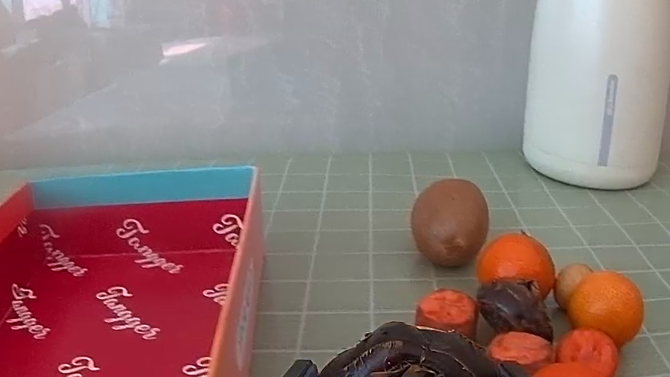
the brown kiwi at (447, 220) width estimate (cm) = 4.6
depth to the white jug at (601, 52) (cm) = 39.9
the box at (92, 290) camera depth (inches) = 11.5
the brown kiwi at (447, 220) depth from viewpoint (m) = 0.315
